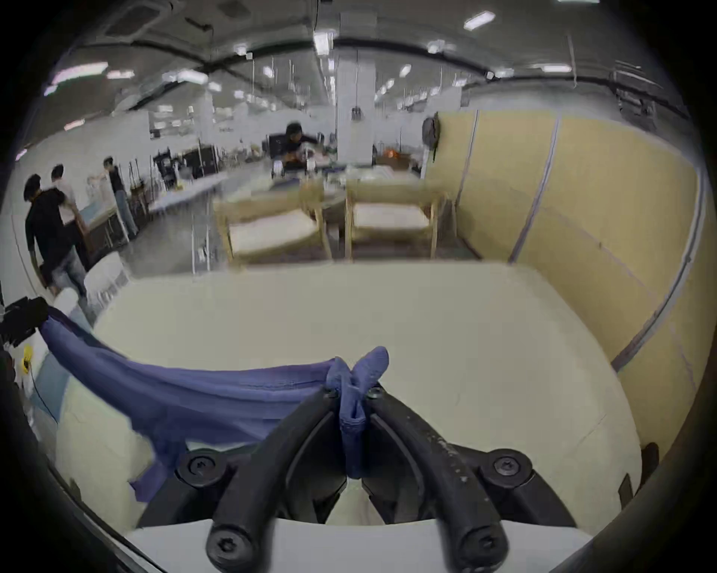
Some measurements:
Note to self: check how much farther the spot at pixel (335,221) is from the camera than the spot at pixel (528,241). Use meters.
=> approx. 0.477m
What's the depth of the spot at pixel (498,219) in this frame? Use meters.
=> approx. 1.366m
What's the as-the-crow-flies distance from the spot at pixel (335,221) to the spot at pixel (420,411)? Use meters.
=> approx. 1.449m
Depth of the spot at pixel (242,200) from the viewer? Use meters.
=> approx. 0.682m
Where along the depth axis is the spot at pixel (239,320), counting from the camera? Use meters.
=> approx. 0.512m
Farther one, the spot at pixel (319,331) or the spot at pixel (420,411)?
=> the spot at pixel (319,331)
